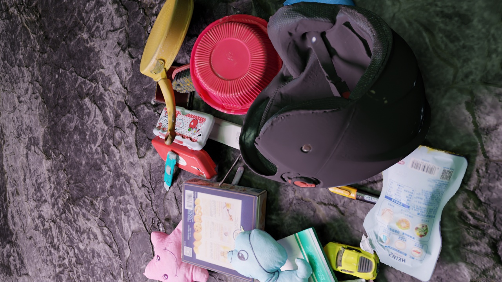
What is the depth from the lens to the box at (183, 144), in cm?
80.8
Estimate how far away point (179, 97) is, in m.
0.855
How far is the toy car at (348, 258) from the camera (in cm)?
59.3
